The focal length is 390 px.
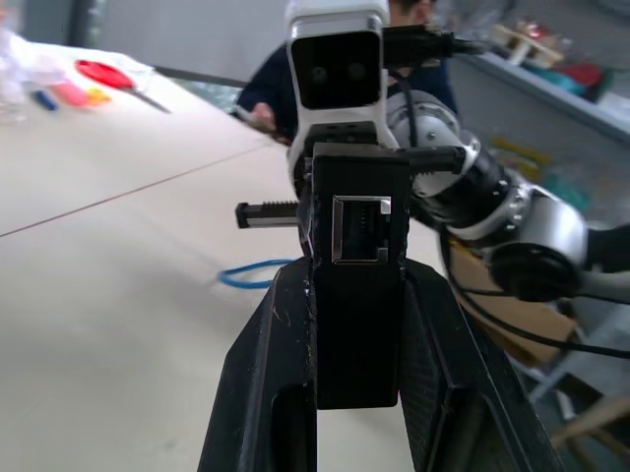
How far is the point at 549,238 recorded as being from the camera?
27.8 cm

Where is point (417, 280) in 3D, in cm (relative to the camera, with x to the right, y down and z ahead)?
(2.2, 0.9, 8.2)

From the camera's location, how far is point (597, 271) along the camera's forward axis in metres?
0.28

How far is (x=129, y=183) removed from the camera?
0.42 m

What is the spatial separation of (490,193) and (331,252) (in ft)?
0.75

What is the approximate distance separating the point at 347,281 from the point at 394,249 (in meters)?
0.01

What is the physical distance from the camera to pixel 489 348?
0.216ft

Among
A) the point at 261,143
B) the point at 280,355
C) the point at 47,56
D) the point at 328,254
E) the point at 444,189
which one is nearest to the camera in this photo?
the point at 280,355

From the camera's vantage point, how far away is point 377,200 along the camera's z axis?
85mm

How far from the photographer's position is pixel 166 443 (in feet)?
0.70

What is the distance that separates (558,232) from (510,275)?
46 mm

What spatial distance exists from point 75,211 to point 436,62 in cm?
31.8

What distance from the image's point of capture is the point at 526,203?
0.935ft

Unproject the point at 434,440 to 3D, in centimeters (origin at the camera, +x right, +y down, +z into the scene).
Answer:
(2.0, 3.3, 6.3)

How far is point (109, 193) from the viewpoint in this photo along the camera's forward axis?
387mm

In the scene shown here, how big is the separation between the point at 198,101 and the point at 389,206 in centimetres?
77.6

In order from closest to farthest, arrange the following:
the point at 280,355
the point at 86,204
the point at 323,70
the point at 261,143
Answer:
the point at 280,355, the point at 323,70, the point at 86,204, the point at 261,143

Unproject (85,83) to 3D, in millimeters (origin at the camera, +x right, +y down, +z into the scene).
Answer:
(-348, -234, 585)

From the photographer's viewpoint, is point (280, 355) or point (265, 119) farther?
point (265, 119)

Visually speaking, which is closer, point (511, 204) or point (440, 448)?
point (440, 448)

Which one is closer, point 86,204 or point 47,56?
point 86,204

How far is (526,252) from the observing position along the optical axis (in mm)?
281
